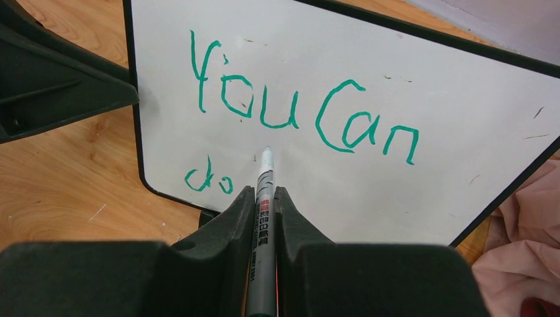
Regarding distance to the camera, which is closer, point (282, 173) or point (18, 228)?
point (282, 173)

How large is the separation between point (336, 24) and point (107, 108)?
165 millimetres

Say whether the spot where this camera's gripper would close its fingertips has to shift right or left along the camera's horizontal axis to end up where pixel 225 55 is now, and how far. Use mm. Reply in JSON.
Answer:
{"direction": "left", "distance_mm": 30}

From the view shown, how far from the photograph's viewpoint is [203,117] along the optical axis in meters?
0.23

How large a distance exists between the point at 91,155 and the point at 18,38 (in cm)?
17.8

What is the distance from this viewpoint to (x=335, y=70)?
0.606 feet

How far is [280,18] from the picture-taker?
0.575 ft

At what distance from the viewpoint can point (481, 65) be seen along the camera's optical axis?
0.541 ft

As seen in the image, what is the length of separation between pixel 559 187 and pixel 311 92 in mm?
253

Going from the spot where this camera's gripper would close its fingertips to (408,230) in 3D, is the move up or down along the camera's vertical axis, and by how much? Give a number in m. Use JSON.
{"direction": "down", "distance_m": 0.045}

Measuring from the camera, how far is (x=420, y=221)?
238 millimetres

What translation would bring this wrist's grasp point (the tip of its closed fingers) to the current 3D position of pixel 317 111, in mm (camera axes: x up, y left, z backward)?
(52, -35, -54)

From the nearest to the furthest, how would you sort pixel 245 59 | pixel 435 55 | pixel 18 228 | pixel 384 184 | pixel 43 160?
pixel 435 55, pixel 245 59, pixel 384 184, pixel 18 228, pixel 43 160

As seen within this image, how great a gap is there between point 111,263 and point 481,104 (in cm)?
21.1

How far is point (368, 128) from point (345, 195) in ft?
0.21

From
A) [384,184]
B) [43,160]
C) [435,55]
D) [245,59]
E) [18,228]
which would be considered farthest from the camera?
[43,160]

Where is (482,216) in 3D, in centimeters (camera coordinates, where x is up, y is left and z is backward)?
(-4.7, -16.1, -22.1)

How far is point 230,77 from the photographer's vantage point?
0.20 metres

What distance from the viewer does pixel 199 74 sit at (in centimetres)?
20.8

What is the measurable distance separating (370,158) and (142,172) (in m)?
0.21

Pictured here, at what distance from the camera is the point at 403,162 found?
0.21 metres

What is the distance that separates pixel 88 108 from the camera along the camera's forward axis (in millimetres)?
196

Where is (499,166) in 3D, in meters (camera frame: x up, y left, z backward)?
(-0.007, -0.155, -0.197)

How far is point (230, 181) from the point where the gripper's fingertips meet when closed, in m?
0.12

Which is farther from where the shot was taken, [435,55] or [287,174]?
[287,174]

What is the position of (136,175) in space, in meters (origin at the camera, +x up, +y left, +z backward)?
(-0.021, 0.158, -0.317)

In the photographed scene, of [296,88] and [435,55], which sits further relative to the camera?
[296,88]
